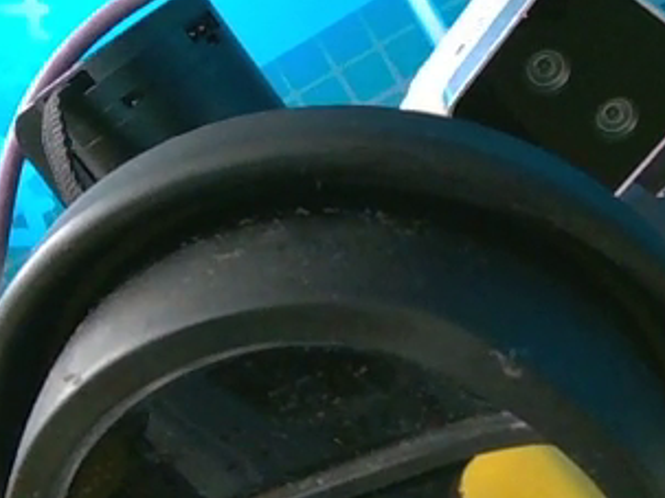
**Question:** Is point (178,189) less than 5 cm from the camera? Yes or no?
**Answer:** No

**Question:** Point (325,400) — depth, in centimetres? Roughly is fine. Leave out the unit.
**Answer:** 8

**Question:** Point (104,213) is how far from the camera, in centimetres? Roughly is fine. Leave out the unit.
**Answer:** 8

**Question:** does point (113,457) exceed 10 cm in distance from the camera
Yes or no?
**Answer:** No

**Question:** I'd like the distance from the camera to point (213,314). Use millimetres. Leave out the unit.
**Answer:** 71

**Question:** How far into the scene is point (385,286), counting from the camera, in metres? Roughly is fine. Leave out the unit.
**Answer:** 0.07

